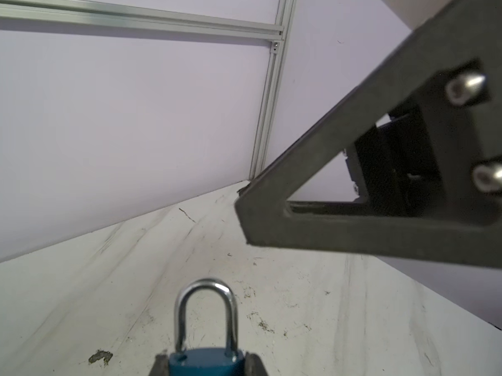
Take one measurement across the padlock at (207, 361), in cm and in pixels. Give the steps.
Actual size ~ 2.4 cm
Edge pixels: (169, 361), (244, 361)
Size in the image = 244 - 169 = 75 px
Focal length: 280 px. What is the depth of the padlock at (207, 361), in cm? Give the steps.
Distance = focal length * actual size / size in the image = 280 * 2.4 / 75 = 9.0 cm
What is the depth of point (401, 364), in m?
0.433
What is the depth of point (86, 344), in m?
0.413
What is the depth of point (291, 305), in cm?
50.7
